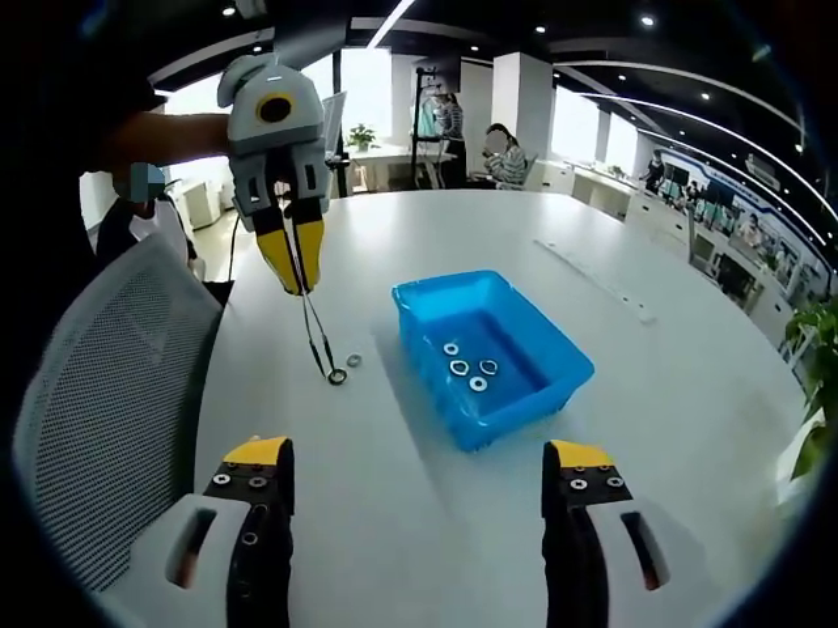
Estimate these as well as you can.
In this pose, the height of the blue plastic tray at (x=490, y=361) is 2.1 inches.
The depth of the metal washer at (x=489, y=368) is 10.0 inches.
